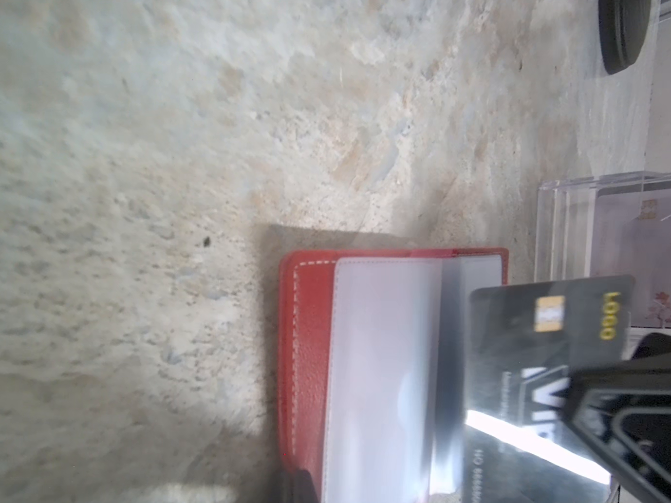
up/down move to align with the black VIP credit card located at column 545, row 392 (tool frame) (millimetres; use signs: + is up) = +3
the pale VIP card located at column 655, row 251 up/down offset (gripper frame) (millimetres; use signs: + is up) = +16
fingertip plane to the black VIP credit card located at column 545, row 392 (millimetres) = 31
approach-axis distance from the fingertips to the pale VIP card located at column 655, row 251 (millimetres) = 141
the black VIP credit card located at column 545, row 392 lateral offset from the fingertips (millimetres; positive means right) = +97
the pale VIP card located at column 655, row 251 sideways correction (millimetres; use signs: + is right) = +246
